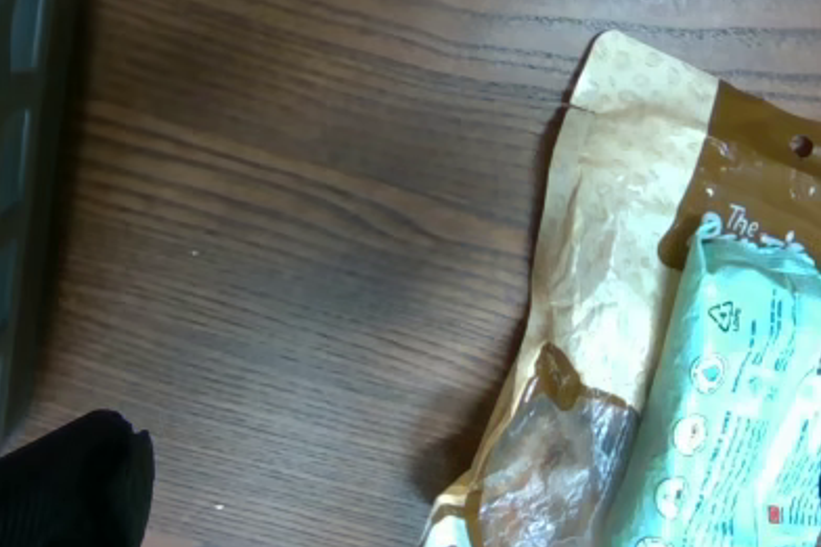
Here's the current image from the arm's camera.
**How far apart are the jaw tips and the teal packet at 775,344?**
roughly 14.5cm

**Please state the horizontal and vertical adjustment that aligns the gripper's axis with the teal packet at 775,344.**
You'd move 9.5cm right and 5.4cm down.

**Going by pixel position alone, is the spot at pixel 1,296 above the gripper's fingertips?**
Yes.

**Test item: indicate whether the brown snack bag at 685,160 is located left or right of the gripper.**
Confirmed: right.

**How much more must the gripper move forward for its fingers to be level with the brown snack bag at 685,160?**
Roughly 12.9cm ahead of the tips.

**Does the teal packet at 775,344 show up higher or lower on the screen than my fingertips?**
In the image, the teal packet at 775,344 appears higher than the fingertips.

